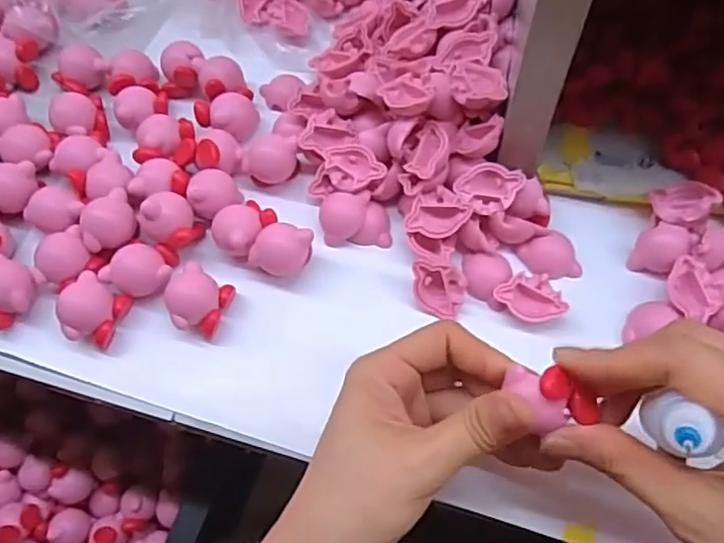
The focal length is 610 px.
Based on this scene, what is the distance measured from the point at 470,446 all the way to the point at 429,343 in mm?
47

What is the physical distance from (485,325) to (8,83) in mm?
355

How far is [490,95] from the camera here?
337 mm

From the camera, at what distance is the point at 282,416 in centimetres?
33.8

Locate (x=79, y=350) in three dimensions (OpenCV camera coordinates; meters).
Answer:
(-0.156, 0.044, 0.343)

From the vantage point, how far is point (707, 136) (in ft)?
1.160

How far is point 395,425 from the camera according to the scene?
9.94 inches

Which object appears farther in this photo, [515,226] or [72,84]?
[72,84]

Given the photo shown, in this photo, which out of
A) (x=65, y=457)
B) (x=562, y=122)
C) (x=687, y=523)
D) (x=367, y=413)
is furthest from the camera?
(x=65, y=457)

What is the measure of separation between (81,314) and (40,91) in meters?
0.198

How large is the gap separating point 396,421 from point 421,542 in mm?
288

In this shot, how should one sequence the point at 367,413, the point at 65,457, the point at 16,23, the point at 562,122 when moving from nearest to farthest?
the point at 367,413, the point at 562,122, the point at 16,23, the point at 65,457

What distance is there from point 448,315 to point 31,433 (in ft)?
1.199

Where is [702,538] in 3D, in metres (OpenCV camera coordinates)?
(0.119, 0.093, 0.212)

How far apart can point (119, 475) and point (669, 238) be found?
16.94 inches

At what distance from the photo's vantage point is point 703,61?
370 millimetres

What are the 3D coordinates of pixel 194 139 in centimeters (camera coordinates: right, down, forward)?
(-10.2, -8.1, 37.7)

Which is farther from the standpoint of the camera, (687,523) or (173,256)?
(173,256)

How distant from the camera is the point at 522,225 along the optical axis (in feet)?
1.125

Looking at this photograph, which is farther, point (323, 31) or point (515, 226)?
point (323, 31)

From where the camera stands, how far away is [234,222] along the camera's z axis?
0.344 m

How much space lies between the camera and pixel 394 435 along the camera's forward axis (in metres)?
0.249

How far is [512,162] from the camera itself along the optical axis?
35.4 centimetres
